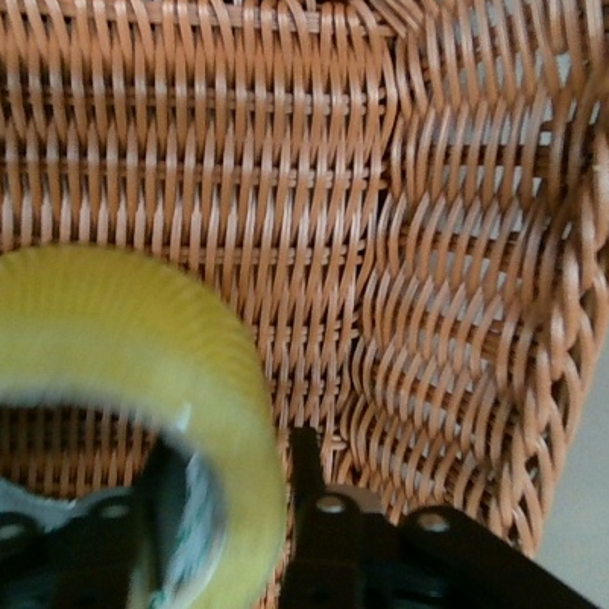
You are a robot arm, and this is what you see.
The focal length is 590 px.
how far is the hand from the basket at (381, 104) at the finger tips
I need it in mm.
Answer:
109 mm.
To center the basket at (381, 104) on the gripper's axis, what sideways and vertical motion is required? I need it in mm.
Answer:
41 mm right; 100 mm up.
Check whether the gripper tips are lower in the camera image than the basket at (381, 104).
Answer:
Yes.
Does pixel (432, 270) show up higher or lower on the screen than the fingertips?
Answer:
Higher.
